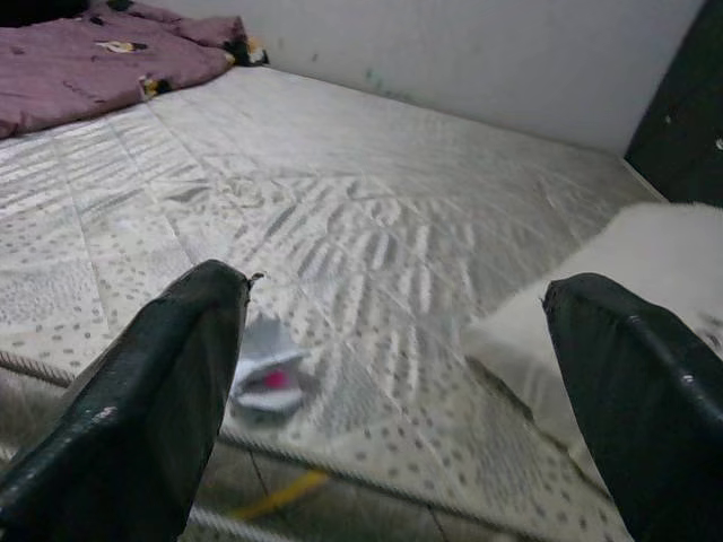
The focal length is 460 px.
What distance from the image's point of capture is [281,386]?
0.382 meters

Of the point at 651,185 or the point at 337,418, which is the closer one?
the point at 337,418

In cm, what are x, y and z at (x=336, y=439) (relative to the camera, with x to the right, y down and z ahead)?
(-1.9, 13.5, 36.3)

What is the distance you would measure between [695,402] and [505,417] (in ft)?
1.259

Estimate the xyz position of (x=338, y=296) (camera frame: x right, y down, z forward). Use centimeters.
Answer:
(-2.4, 3.1, 52.1)

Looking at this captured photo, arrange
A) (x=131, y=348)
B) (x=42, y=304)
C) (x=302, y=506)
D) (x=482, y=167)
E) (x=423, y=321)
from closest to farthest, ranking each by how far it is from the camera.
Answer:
1. (x=131, y=348)
2. (x=302, y=506)
3. (x=42, y=304)
4. (x=423, y=321)
5. (x=482, y=167)

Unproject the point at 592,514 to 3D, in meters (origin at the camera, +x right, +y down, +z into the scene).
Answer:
(0.177, 0.187, 0.351)

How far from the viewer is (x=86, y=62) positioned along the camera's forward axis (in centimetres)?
102.0

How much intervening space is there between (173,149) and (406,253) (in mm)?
446

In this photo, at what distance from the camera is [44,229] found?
20.52 inches

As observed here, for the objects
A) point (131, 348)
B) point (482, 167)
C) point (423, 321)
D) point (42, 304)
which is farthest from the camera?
point (482, 167)

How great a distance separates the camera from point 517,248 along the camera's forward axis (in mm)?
723

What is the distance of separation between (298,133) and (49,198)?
517mm

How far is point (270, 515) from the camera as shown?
1.127 feet

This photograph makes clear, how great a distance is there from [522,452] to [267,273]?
0.318 m

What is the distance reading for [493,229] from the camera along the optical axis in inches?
30.12

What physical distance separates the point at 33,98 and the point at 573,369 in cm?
96.7

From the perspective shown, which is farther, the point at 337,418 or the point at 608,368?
the point at 337,418

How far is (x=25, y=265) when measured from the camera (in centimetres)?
46.5

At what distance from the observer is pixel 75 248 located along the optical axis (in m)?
0.503

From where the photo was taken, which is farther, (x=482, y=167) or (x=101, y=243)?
(x=482, y=167)

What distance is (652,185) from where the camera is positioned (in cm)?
115.1

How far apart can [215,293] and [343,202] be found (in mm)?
665
